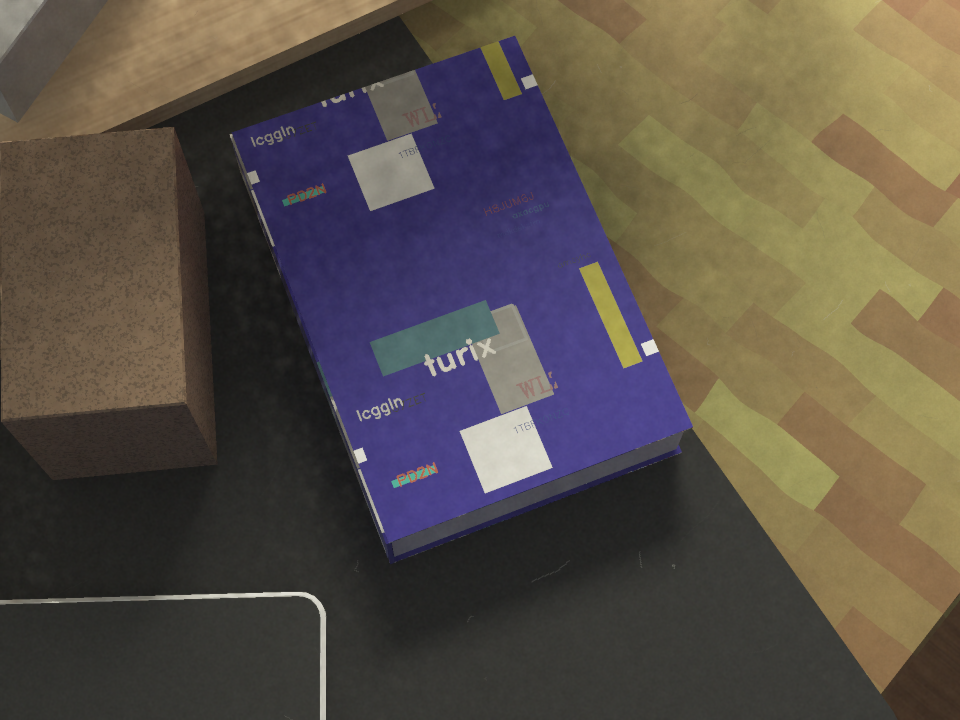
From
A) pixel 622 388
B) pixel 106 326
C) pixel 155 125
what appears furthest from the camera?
pixel 155 125

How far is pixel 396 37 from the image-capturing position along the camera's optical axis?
28.47 inches

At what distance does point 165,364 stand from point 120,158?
0.083 meters

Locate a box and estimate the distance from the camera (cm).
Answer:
(105, 305), 59.6 cm

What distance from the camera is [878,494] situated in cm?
65.8

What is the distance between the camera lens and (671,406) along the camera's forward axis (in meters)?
0.631

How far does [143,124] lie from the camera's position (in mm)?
703

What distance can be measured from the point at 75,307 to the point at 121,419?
0.044 meters

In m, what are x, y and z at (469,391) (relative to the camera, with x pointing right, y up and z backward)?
(-0.004, -0.012, -0.633)

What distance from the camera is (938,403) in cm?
67.1

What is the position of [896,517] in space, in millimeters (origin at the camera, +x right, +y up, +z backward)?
(164, -62, -655)

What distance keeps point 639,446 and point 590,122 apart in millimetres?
160

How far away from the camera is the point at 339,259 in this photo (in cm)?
65.0

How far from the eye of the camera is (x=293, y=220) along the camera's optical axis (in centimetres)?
65.5

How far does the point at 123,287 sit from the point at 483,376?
138mm

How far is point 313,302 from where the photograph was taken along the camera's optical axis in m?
0.644

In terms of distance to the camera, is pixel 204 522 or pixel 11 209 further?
pixel 204 522

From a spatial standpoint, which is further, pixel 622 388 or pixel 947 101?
pixel 947 101
